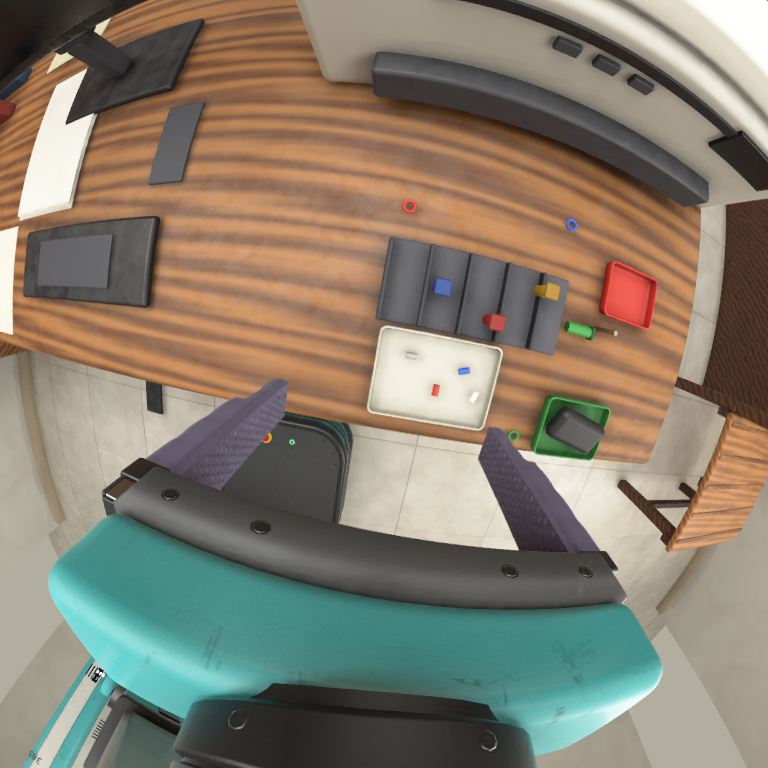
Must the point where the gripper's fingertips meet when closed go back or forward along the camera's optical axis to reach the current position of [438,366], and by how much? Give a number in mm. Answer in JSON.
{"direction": "forward", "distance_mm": 276}

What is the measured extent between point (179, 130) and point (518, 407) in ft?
2.449

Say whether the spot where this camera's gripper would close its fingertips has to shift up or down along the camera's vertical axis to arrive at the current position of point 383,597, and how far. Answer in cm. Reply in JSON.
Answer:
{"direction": "down", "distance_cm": 1.8}

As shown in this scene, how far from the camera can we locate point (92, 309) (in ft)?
1.550

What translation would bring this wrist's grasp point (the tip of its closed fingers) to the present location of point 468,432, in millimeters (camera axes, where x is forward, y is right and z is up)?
(305, 132, -53)

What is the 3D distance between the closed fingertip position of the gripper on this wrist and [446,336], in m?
0.282

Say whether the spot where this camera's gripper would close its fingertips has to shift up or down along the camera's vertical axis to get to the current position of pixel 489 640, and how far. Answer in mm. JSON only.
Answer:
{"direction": "down", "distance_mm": 23}

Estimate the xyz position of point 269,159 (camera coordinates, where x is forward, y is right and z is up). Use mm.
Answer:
(408, -174, 342)

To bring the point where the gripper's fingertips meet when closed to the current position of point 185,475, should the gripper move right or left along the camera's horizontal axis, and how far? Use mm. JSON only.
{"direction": "left", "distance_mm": 65}

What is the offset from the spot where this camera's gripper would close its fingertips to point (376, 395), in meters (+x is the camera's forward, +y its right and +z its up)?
(0.290, -0.012, 0.007)

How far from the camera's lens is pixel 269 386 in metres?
0.184

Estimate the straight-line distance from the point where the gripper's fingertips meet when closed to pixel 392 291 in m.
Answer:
0.291

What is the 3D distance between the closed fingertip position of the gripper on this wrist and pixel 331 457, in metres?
0.932

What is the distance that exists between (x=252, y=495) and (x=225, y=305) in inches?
35.75

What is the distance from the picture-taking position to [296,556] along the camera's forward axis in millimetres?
60

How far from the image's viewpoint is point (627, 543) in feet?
5.012

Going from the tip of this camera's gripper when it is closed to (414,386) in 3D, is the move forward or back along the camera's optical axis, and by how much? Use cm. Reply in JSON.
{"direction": "forward", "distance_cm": 28.5}

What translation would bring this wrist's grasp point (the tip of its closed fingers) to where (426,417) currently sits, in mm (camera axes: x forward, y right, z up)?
(294, 63, -27)

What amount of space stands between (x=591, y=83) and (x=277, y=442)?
119.8 centimetres

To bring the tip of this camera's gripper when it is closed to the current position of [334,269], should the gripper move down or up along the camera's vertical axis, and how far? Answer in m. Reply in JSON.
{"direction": "up", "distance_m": 0.187}
